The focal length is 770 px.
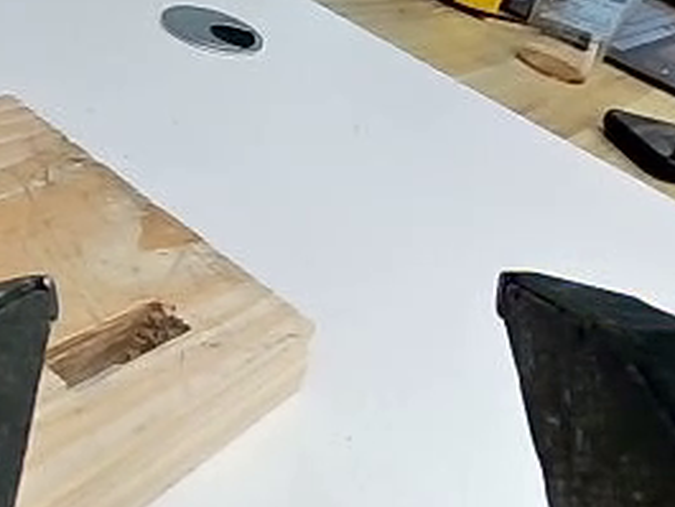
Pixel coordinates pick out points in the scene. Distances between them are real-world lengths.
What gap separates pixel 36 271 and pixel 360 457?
0.334 feet

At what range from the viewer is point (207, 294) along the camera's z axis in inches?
7.97

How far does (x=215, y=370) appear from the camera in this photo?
0.600 ft

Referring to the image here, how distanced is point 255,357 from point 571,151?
0.330 m

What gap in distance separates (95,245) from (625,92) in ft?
1.947

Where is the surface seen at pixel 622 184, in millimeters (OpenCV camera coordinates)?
(160, -39, 456)

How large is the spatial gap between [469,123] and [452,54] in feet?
0.594

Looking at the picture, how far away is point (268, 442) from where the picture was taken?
0.688 ft

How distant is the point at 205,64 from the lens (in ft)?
1.340

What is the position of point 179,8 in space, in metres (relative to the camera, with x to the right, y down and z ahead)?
(-0.095, -0.147, 0.461)

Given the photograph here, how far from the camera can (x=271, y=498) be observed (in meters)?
0.195

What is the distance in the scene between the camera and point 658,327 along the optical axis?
0.078 metres

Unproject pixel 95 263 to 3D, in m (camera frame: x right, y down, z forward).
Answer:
(-0.063, 0.003, 0.197)

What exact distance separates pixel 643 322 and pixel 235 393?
129 millimetres

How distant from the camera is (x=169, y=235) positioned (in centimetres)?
21.9

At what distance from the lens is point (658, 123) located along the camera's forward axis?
0.588 metres

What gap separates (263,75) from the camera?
0.420 metres
